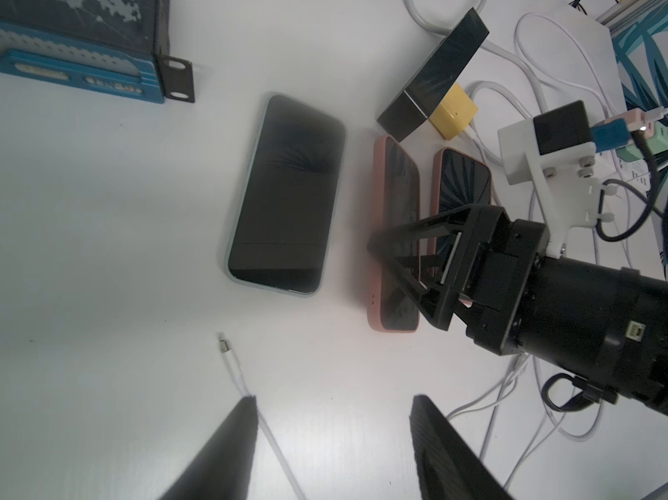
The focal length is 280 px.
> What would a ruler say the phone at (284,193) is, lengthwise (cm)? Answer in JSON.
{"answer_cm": 14.5}
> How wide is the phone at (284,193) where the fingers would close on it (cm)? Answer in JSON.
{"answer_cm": 7.2}
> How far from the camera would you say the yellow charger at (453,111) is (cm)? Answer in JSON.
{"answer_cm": 28.5}
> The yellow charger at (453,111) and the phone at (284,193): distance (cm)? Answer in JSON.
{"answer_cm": 19.5}
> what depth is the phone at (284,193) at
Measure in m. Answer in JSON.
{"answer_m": 0.218}
